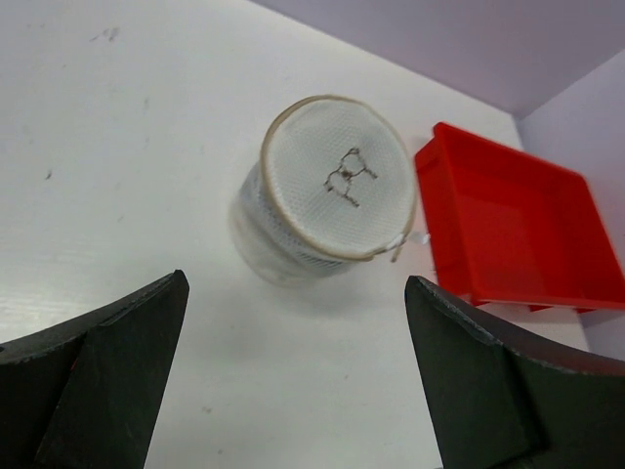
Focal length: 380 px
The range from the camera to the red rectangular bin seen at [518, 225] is 0.748 meters.
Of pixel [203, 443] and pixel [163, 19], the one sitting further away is pixel [163, 19].
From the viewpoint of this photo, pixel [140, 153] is 0.439 meters away.
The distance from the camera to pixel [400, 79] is 0.753 meters.
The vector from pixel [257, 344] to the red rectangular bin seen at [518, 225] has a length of 0.588 meters.
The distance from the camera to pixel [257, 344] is 0.418 meters.
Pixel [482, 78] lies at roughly 0.821 meters from the camera.
